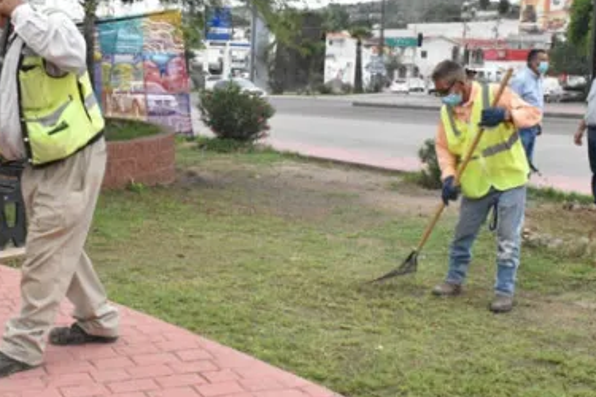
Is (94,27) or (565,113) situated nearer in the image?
(94,27)

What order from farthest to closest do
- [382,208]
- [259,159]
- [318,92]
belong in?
[318,92], [259,159], [382,208]

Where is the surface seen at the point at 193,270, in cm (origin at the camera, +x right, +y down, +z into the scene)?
(-75, 52, 685)

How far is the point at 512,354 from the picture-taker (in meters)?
5.09

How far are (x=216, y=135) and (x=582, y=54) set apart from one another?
46910 mm

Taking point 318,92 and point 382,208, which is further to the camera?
point 318,92

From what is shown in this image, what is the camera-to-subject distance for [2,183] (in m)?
6.88

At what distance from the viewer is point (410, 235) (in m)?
8.63

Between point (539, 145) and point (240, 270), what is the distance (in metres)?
14.6

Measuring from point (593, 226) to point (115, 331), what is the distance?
4793 millimetres

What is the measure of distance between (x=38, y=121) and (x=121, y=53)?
10499mm

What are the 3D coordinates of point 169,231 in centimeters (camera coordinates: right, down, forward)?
(-114, 29, 849)

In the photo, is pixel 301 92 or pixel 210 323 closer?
pixel 210 323

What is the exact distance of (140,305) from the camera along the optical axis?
5.73 metres

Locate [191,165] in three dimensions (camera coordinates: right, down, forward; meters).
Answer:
(-1.56, -0.48, 14.12)

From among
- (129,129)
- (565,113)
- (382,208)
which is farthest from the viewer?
(565,113)

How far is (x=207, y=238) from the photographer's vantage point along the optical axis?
26.9ft

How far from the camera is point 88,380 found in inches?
167

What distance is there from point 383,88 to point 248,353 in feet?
239

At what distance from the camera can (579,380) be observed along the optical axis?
4728 millimetres

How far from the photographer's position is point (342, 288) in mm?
6428

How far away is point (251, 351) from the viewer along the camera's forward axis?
4.92 metres

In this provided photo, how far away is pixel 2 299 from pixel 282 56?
7089cm
